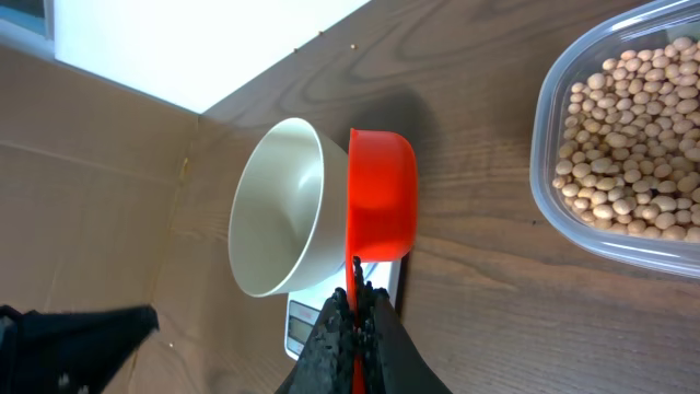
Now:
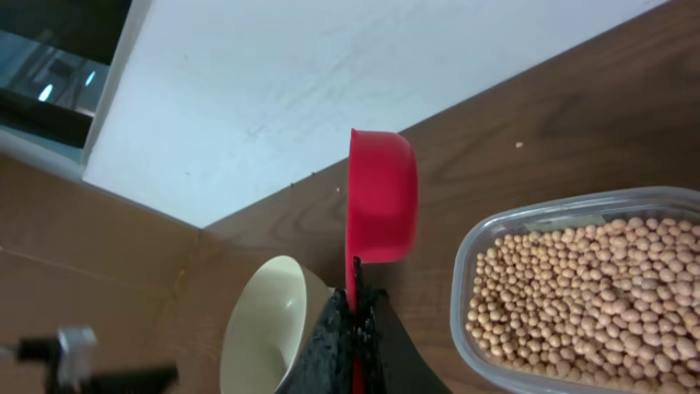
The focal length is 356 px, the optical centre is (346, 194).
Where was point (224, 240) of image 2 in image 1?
[225, 122]
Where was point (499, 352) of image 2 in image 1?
[607, 214]
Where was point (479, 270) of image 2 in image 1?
[574, 108]
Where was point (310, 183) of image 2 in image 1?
[317, 44]
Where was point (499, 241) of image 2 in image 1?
[610, 62]
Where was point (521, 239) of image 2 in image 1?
[650, 55]
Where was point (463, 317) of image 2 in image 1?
[550, 171]
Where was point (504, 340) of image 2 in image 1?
[615, 198]
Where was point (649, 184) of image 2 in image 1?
out of view
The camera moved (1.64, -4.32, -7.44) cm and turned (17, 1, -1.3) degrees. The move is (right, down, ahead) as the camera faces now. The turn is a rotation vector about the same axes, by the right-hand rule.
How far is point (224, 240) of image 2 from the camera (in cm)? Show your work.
In image 1: (225, 122)
Lens distortion: small
Without the rotation = (225, 122) rotated by (-17, -1, 1.3) degrees = (220, 226)
Parallax in y = 226 - 240 = -14 px
Pixels from centre = 226 - 194 = 32 px
Depth = (focal length * move down - pixels from centre * move ahead) / parallax = (356 * (-4.32) - 32 * (-7.44)) / (-14) = (-1537.92 - (-238.08)) / (-14) = -1299.84 / (-14) = 92.8 cm
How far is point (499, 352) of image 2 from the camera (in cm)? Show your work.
In image 1: (607, 214)
Lens distortion: small
Without the rotation = (607, 214) rotated by (-17, -1, 1.3) degrees = (613, 330)
Parallax in x = 613 - 499 = 114 px
Pixels from centre = 613 - 346 = 267 px
Depth = (focal length * move right - pixels from centre * move ahead) / parallax = (356 * 1.64 - 267 * (-7.44)) / 114 = (583.84 - (-1986.48)) / 114 = 2570.32 / 114 = 22.5 cm
